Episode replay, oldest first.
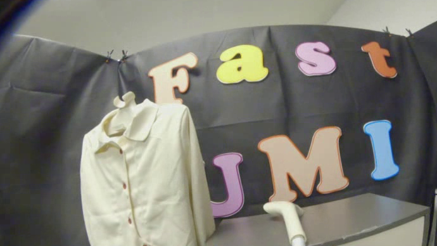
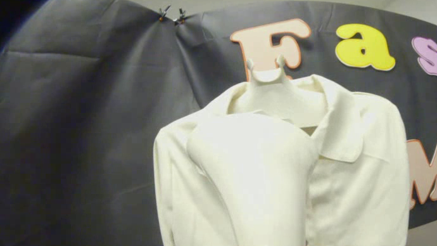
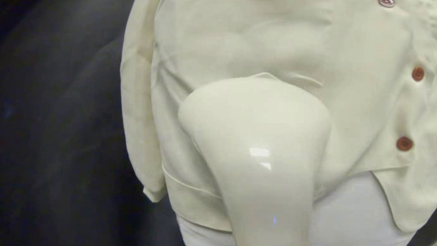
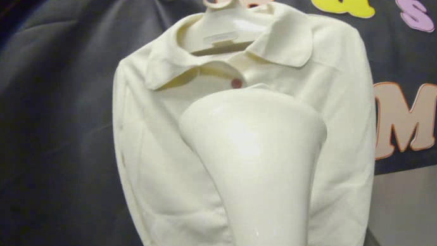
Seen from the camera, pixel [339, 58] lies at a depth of 22 centimeters.
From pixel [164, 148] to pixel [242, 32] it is 20 centimeters.
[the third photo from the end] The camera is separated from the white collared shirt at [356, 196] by 20 centimeters.
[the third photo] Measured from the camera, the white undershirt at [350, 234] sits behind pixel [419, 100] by 5 centimeters.
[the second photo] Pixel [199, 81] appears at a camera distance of 72 centimeters.
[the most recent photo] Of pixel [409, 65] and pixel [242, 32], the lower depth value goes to pixel [242, 32].
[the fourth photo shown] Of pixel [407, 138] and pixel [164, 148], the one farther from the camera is pixel [407, 138].
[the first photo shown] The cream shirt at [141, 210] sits 43 centimeters from the camera.
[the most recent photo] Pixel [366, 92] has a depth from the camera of 22 centimeters.
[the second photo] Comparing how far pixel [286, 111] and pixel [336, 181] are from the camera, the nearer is pixel [336, 181].
